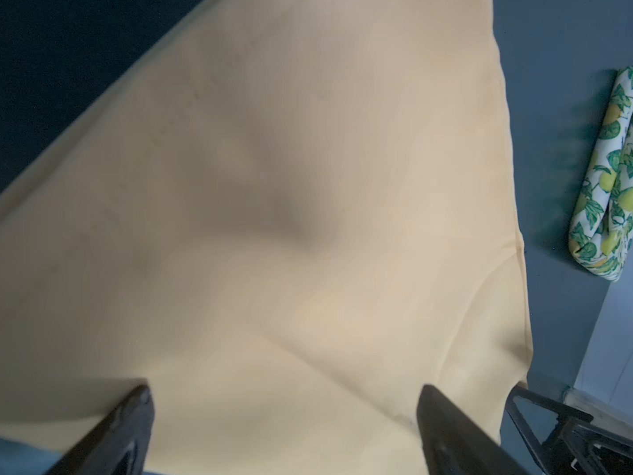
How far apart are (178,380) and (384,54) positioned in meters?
0.141

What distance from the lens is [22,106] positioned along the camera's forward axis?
0.221 ft

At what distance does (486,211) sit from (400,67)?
11.8 cm

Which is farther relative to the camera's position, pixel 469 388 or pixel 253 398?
pixel 469 388

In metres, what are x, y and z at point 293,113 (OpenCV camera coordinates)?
(-0.009, -0.042, 0.109)

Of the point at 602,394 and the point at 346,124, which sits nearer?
the point at 346,124

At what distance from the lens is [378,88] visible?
0.413 feet

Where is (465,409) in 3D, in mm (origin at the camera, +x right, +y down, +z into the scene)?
(118, 129, 253)

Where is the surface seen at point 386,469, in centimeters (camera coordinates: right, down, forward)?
(4.3, 13.7, 19.4)

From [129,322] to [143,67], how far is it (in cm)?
7.2

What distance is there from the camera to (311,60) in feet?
0.354

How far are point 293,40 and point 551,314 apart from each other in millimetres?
423

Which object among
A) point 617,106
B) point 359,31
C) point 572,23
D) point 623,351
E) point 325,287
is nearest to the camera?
point 359,31

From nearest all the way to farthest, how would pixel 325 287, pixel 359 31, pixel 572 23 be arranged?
1. pixel 359 31
2. pixel 325 287
3. pixel 572 23

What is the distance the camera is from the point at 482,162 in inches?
7.56

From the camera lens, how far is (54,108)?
0.071m

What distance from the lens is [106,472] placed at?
0.066 metres

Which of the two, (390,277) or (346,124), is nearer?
(346,124)

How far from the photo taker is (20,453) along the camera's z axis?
80 millimetres

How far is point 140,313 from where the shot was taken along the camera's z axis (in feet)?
0.296

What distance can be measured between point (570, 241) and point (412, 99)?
1.033 ft

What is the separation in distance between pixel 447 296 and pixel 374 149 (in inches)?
4.22

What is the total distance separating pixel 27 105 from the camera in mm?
68
